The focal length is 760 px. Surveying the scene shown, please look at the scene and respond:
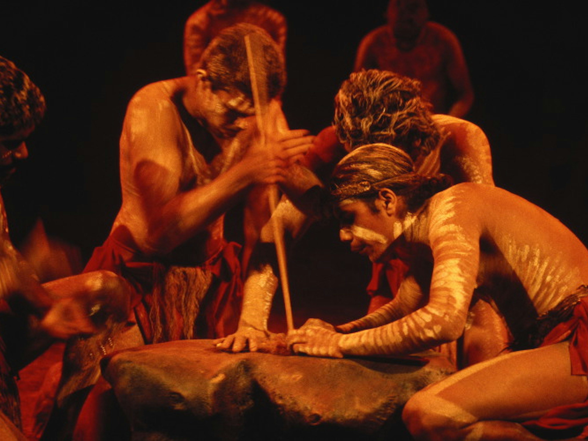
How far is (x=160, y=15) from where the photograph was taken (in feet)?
19.1

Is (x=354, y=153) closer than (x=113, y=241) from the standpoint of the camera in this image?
Yes

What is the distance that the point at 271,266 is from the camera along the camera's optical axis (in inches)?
133

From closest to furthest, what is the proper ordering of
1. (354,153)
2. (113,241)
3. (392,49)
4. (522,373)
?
(522,373) → (354,153) → (113,241) → (392,49)

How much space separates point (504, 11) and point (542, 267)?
3.78m

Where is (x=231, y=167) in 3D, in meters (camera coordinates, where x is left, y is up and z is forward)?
(0.30, 0.26, 3.64)

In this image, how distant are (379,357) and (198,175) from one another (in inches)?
56.7

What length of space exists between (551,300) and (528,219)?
0.31 meters

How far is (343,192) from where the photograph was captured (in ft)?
9.41

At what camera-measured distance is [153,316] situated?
3.53m

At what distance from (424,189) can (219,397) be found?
1097 millimetres

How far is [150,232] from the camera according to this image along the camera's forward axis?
3.47 meters

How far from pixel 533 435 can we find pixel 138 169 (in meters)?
2.03

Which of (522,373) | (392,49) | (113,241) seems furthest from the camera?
(392,49)

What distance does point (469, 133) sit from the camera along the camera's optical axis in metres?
3.63

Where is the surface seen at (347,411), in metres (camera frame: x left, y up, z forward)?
(-0.17, -0.62, 2.49)

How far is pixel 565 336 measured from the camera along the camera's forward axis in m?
2.57

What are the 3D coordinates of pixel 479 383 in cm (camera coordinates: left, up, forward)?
(-59, -52, 245)

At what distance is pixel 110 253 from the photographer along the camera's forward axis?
11.7 feet

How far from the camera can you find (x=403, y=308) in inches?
123

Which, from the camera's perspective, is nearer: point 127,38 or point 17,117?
point 17,117

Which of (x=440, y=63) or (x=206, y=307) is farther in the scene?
(x=440, y=63)

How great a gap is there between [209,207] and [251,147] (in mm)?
383
